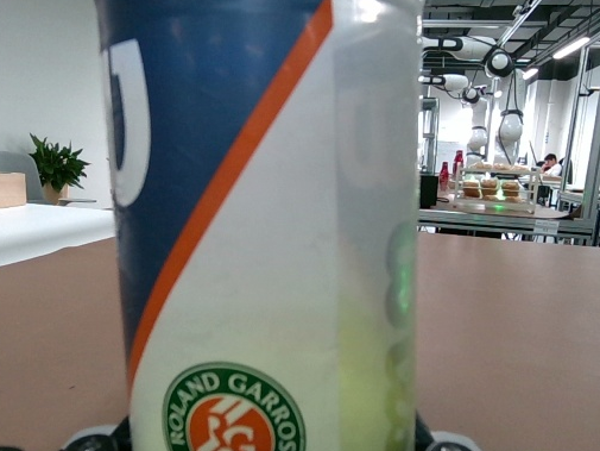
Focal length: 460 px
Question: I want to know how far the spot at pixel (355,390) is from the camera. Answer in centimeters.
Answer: around 9.3 cm

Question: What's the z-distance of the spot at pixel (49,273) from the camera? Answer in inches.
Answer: around 24.8 in

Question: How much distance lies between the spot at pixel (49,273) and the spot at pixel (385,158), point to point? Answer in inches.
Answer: around 25.7 in

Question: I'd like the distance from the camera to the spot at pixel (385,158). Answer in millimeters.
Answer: around 91 mm

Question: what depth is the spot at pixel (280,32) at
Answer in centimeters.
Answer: around 8.0 cm

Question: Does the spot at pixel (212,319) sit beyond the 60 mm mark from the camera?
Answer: yes

